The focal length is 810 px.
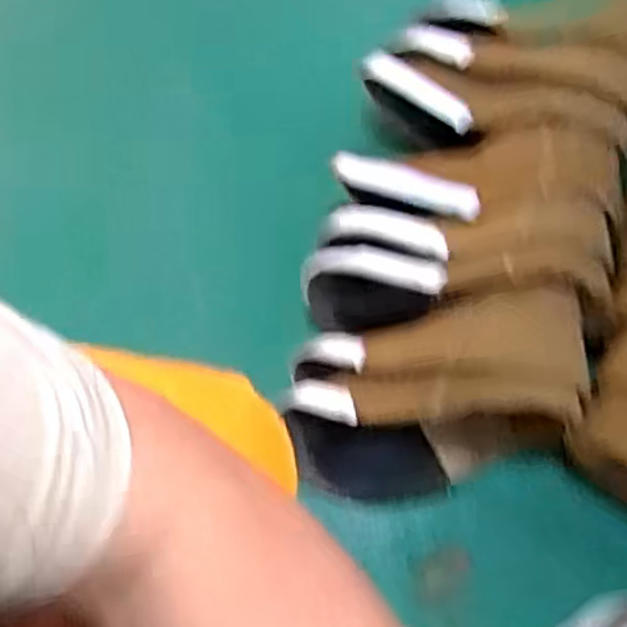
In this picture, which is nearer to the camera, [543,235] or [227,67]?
[543,235]

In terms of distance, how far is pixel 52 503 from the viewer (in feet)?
0.689

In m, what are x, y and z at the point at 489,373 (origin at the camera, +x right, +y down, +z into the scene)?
(0.133, 0.045, 0.608)

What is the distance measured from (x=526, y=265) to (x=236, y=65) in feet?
2.706

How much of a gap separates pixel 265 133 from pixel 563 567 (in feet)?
2.997

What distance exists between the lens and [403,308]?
66.6 centimetres

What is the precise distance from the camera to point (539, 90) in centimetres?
73.2

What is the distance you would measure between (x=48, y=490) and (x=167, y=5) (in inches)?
47.58

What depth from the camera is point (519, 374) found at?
1.982ft

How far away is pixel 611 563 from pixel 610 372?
15.9cm

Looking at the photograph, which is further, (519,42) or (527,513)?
(519,42)

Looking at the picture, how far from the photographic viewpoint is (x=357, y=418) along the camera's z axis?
0.628 metres

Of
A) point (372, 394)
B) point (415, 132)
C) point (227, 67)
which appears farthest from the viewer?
point (227, 67)

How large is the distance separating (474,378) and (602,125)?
0.280 metres

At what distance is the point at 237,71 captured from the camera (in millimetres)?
1317

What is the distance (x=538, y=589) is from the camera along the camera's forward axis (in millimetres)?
653

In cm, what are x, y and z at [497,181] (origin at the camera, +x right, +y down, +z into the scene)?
(15.5, -11.1, 68.5)

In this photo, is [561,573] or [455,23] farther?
[455,23]

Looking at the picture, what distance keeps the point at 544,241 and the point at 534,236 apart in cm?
1.0

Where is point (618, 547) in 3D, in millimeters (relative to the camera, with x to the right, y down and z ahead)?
(251, 193, 657)

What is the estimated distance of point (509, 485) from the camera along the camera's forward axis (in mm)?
684

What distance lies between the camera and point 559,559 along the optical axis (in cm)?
66.1

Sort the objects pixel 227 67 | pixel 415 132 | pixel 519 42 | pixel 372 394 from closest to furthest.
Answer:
1. pixel 372 394
2. pixel 519 42
3. pixel 415 132
4. pixel 227 67
